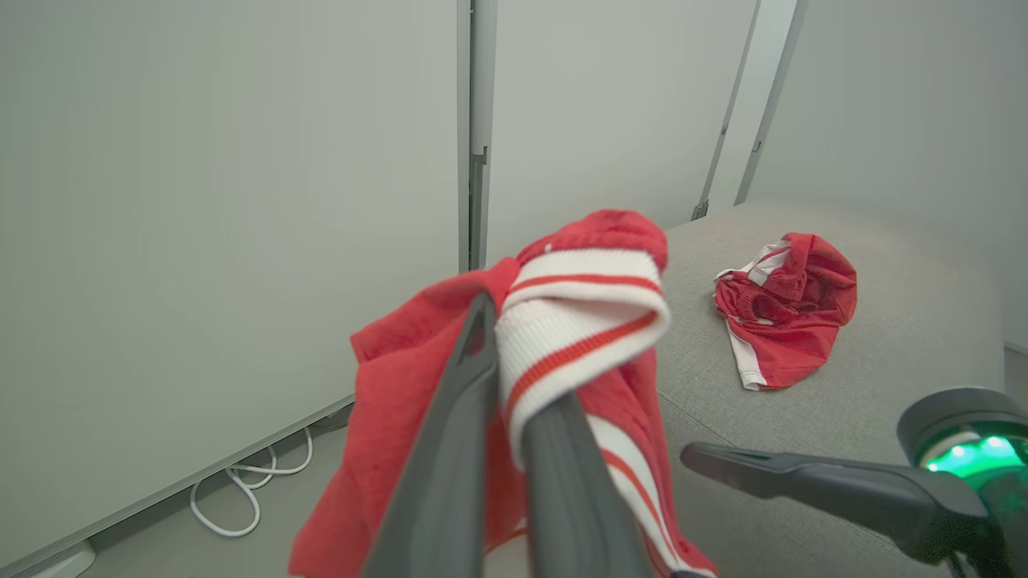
<question>For my lab report, what is the width of the garment @ (783, 298)? Round it.</question>
<answer>I'd estimate 0.16 m.</answer>
<question>Camera-to-garment @ (783, 298) range? Round it.</question>
<answer>It's roughly 0.44 m from the lens.</answer>
